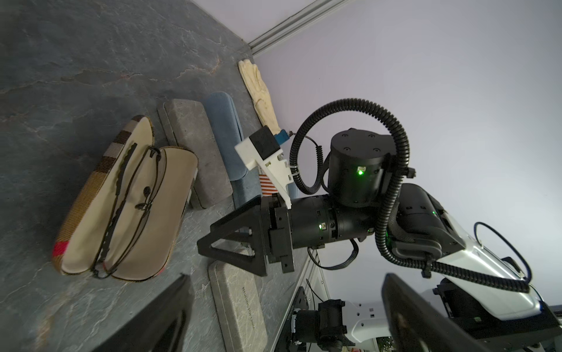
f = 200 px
Q1. State whether the case at (121, 223) appears left or right of the gripper.
A1. Left!

Q2. Tell me the along-axis distance from the gripper's tips to the case at (121, 223). A rough figure will do.
A2. Roughly 9 centimetres.

